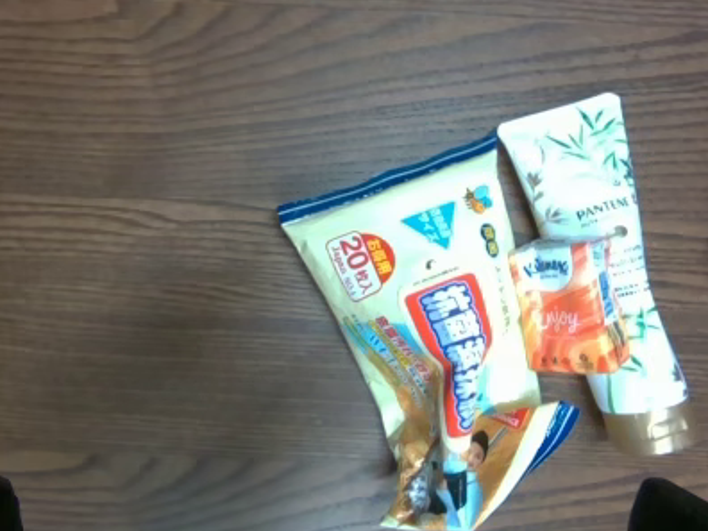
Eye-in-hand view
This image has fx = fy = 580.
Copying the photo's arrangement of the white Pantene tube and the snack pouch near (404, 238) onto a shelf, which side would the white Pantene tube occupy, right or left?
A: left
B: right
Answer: B
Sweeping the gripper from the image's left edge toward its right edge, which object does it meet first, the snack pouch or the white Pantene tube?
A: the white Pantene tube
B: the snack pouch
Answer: B
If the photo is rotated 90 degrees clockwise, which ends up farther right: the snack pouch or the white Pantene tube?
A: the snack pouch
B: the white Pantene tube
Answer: B
